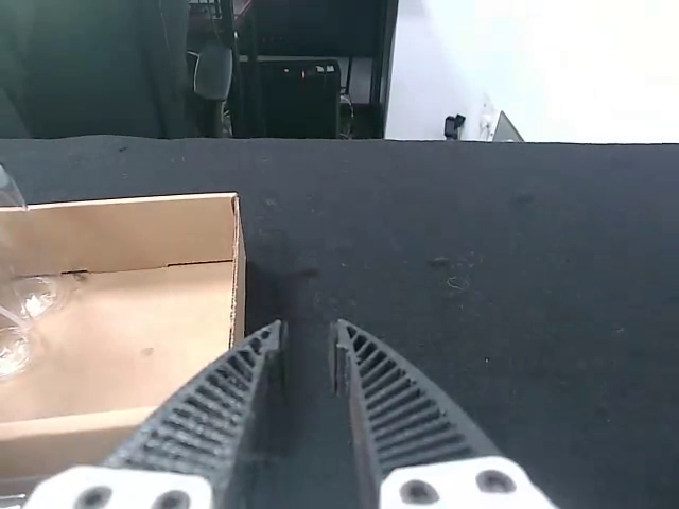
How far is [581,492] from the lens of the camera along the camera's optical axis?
0.684 ft

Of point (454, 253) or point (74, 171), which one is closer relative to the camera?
point (454, 253)

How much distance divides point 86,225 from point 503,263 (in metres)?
0.257

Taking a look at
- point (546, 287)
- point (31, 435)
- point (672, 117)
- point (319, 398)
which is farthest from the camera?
point (672, 117)

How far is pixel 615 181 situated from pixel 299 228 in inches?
9.58

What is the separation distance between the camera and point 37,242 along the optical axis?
286mm

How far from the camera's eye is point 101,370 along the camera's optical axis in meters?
0.255

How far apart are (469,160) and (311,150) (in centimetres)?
13.2

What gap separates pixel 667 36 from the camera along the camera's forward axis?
0.621m

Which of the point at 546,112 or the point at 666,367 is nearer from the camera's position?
the point at 666,367

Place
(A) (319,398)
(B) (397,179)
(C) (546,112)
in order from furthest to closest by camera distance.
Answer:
(C) (546,112) → (B) (397,179) → (A) (319,398)

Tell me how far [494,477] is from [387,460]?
0.019 metres

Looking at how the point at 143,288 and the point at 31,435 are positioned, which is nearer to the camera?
the point at 31,435

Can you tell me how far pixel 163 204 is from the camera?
280 mm

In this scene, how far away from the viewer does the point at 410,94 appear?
5.747 feet

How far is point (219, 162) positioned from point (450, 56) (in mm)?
1307

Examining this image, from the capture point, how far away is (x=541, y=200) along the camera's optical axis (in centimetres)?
35.3

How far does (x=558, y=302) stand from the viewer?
286 mm

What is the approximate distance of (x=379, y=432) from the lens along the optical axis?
9.4cm

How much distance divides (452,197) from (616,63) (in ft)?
1.850

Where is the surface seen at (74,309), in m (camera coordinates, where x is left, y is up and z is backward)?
(0.154, -0.035, -0.287)

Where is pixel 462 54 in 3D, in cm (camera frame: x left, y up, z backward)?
(-37.9, 57.6, -142.2)

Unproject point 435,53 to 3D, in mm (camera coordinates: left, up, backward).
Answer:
(-331, 637, -1564)
